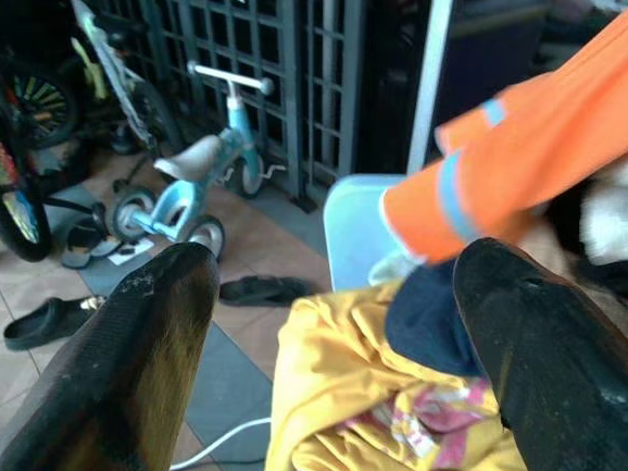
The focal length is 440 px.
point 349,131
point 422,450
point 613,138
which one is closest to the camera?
point 613,138

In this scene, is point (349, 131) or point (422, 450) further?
point (349, 131)

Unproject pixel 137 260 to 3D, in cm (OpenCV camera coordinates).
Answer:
(-48.1, 6.8, 119.1)

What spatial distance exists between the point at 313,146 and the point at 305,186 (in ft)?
0.444

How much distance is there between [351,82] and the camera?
3.492 ft

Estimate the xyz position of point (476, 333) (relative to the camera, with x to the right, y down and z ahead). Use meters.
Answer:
(0.033, 0.020, 0.090)

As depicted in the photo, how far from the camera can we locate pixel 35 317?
1.011m

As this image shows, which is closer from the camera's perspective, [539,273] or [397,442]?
[539,273]

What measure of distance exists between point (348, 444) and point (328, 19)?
105.0 centimetres

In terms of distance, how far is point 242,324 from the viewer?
1.035 meters

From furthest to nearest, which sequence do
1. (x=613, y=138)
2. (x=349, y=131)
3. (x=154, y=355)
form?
(x=349, y=131) > (x=613, y=138) > (x=154, y=355)

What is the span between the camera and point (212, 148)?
3.879ft

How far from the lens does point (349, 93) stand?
3.552ft

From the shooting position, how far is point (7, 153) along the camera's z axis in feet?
3.772

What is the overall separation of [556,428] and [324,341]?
20.7 centimetres

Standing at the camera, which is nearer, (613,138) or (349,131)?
(613,138)

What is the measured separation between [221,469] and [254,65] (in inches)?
40.86

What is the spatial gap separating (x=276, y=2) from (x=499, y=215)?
112.7 centimetres

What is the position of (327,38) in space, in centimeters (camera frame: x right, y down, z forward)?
(3.3, -48.3, 108.3)

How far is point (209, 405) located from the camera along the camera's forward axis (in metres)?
0.889

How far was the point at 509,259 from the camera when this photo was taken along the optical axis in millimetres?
86

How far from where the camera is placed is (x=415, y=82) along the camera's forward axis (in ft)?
3.603

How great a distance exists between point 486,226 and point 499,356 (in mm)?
113
